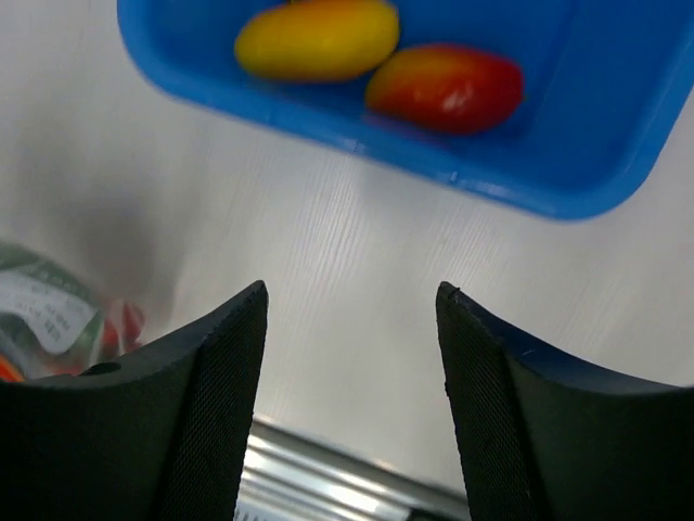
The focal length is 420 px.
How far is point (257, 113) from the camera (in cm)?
23.8
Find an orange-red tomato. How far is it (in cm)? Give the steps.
Location: (445, 87)
Endpoints: (378, 70), (517, 106)
Size in pixels = sqrt((517 - 378)^2 + (106 - 70)^2) = 144 px
Actual size: about 10.7 cm
Depth = focal length * actual size / size in pixels = 420 * 10.7 / 144 = 31.2 cm
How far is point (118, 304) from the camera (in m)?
0.43
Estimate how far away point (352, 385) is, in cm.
42.9
